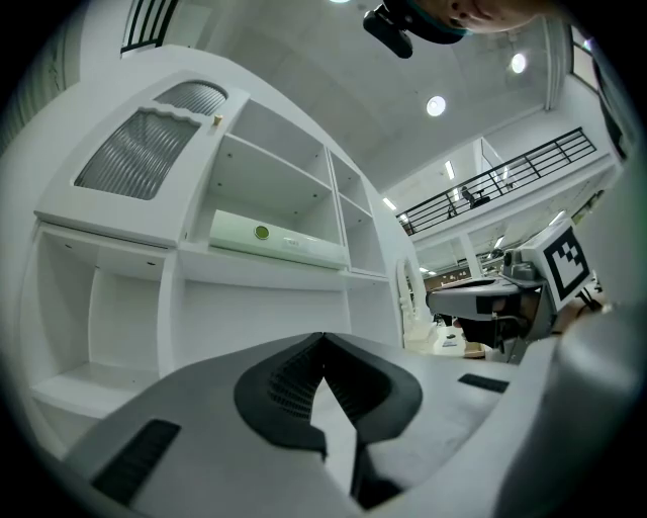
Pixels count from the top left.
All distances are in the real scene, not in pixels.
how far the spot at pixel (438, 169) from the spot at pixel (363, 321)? Roughly 6.66 metres in a straight line.
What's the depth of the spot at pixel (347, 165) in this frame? About 0.73 metres.
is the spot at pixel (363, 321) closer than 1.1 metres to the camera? yes
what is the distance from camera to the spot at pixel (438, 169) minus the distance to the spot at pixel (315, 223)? 3.89 metres behind.
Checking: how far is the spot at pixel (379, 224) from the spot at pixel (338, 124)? approx 4.13 metres
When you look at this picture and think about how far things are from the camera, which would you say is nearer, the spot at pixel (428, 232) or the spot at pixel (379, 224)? The spot at pixel (379, 224), it seems.
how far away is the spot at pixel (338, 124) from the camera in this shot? The spot at pixel (338, 124) sits about 3.60 metres away.
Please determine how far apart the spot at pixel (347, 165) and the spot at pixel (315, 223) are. The distance is about 0.43 metres.
